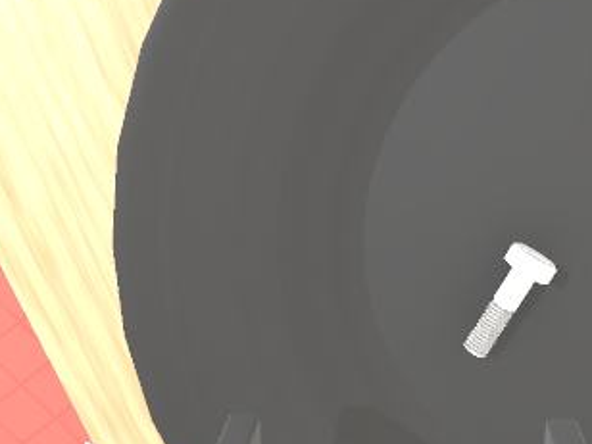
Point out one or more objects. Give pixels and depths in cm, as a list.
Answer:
- bolt (510, 296): 14.5 cm

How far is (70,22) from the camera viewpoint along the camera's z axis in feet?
0.503

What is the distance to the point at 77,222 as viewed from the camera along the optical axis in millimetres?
163

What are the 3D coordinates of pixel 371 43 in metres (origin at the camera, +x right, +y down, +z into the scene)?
(0.013, -0.031, 0.139)

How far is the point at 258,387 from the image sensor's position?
151 mm

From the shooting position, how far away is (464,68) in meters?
0.142

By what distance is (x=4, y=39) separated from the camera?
0.510ft

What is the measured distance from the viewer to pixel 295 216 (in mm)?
148

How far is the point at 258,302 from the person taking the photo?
0.490 feet

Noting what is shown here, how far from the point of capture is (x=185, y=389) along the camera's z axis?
14.7 cm
